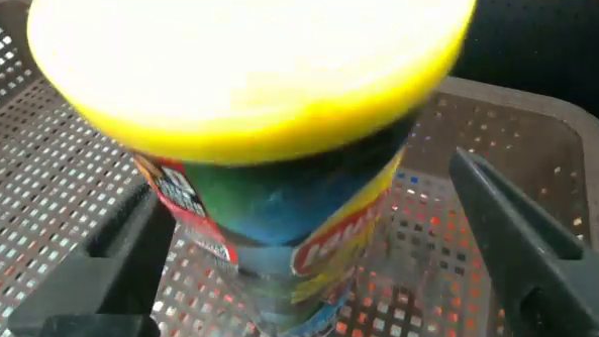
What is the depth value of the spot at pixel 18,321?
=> It's 6.4 centimeters away.
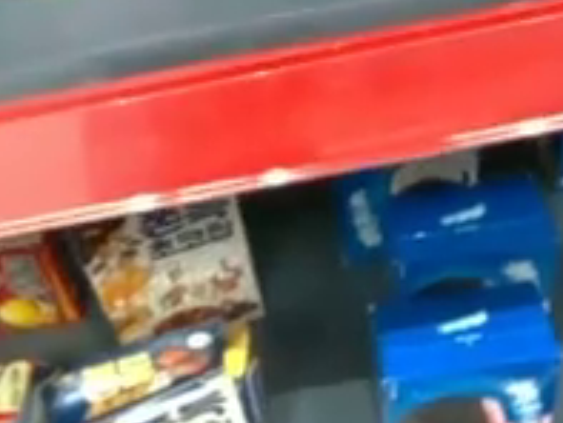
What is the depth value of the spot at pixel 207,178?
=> It's 28.5 centimeters away.
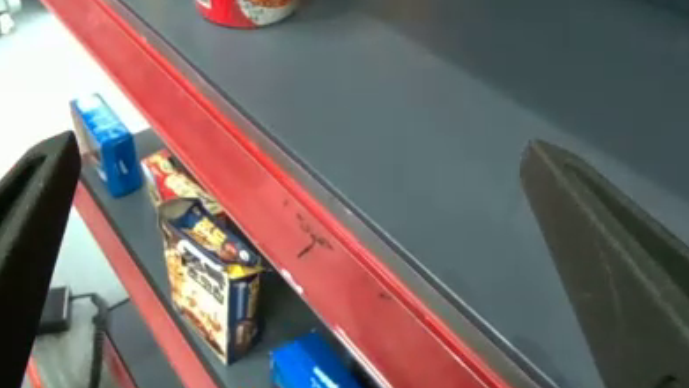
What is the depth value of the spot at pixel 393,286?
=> It's 25.0 centimeters away.
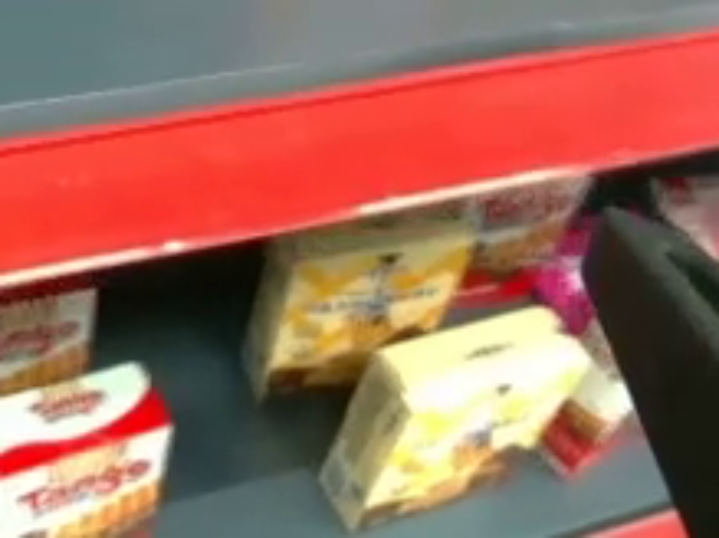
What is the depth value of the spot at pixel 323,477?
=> It's 74.3 centimeters away.
